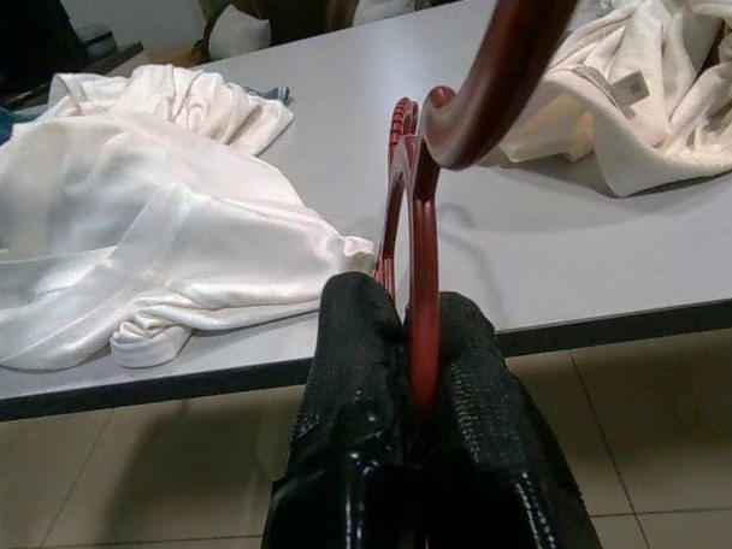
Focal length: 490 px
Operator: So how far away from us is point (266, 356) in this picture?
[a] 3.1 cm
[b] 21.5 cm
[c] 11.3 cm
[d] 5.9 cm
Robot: [b]
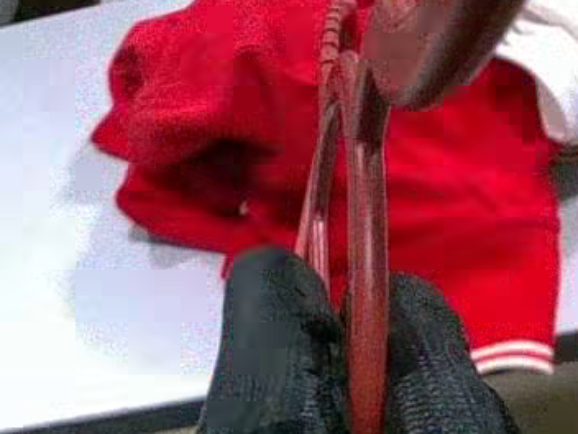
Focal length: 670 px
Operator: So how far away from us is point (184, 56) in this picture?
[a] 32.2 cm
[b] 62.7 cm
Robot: [a]
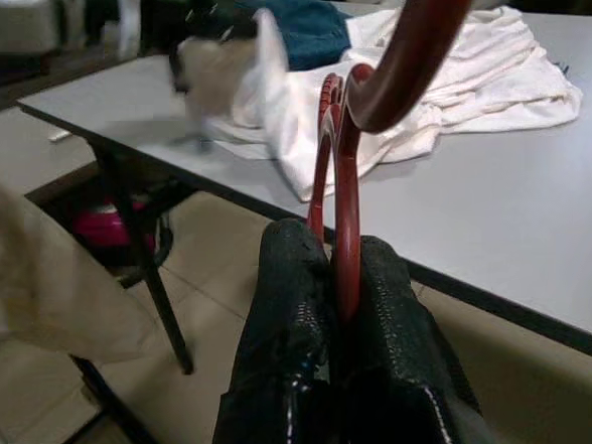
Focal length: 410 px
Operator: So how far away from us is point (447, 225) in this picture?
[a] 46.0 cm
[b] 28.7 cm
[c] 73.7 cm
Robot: [b]
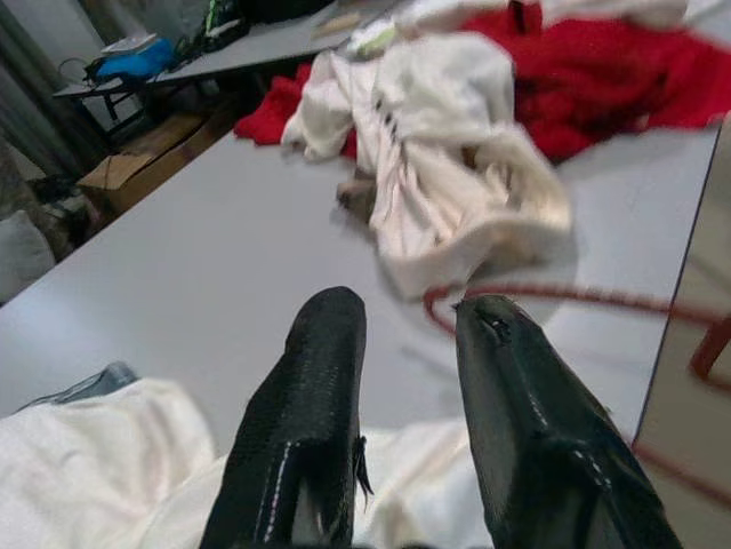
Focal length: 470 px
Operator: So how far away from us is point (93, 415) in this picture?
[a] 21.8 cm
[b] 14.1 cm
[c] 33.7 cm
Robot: [c]
